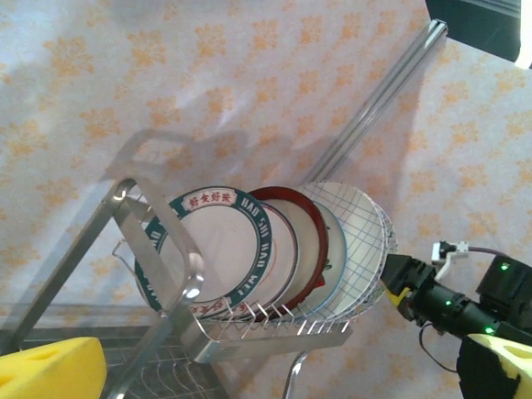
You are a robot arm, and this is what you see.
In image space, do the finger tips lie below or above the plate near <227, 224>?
below
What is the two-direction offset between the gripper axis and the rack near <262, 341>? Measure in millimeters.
left: 19 millimeters / down: 224 millimeters
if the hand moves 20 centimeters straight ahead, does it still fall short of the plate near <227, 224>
yes
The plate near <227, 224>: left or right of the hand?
left
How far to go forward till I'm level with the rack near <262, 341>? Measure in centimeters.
23 centimeters
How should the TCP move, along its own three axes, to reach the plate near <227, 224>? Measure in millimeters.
left: 67 millimeters / down: 134 millimeters / forward: 347 millimeters
